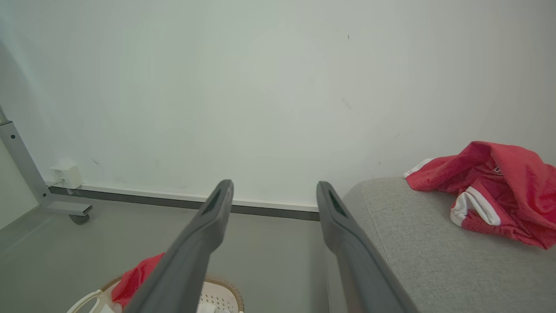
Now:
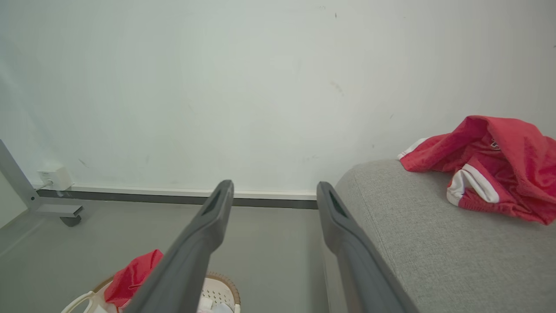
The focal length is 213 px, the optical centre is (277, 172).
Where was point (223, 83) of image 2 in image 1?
[237, 95]
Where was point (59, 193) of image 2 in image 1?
[69, 191]
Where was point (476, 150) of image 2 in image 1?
[480, 173]
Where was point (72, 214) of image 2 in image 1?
[81, 213]
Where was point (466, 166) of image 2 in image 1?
[470, 188]
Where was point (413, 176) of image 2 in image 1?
[418, 195]
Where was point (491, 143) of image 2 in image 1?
[494, 168]
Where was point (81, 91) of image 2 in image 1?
[100, 94]
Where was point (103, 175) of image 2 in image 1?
[113, 176]
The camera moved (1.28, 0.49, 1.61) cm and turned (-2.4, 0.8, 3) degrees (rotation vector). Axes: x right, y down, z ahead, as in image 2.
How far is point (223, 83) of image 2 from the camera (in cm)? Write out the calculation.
In image 1: (237, 95)
Lens distortion: small
Corrected for the turn = (237, 95) rotated by (2.4, -0.8, -3) degrees = (229, 87)
Parallax in x = 229 − 223 = 6 px, too small to triangulate
Depth by eye ≈ 58.6 cm
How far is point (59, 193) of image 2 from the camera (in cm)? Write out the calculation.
In image 1: (69, 191)
Lens distortion: too large to triangulate
Depth by eye ≈ 82.1 cm
